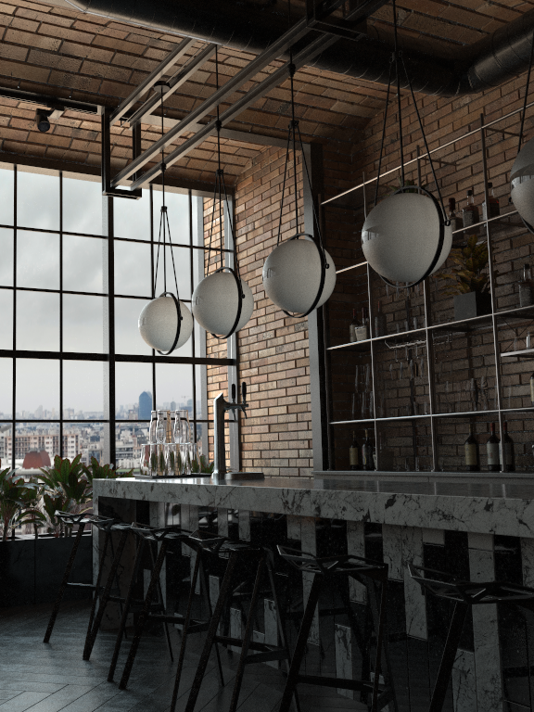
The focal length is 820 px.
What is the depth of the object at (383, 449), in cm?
593.5
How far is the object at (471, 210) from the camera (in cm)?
528.2
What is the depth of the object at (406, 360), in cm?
563.6
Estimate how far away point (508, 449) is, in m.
4.922
